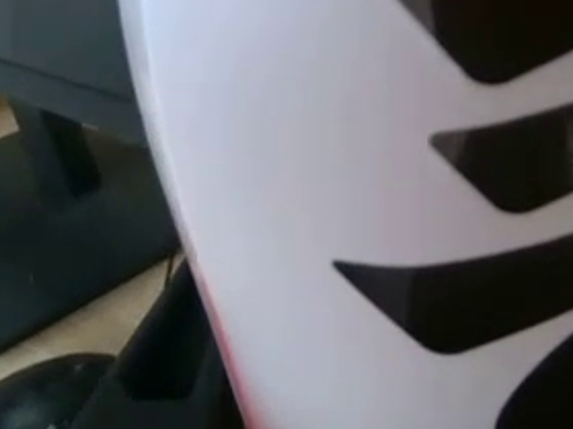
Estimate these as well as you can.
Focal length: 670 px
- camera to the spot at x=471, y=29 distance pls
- The depth is 4.5 centimeters.
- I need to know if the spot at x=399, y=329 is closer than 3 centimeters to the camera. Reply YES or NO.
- NO
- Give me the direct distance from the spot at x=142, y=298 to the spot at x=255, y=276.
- Approximately 33.3 centimeters.
